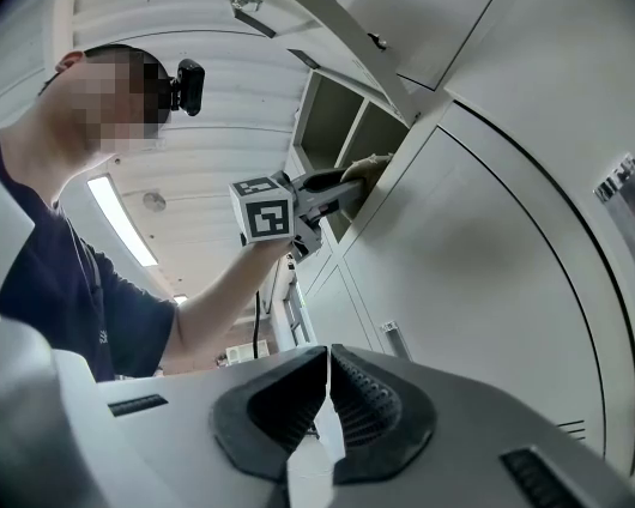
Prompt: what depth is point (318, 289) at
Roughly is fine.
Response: I'd estimate 48 centimetres.

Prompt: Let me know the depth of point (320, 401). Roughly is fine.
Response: Looks like 9 centimetres.

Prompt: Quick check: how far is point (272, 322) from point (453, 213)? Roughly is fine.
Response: Roughly 436 centimetres.

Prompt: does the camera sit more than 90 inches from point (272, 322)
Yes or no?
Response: yes

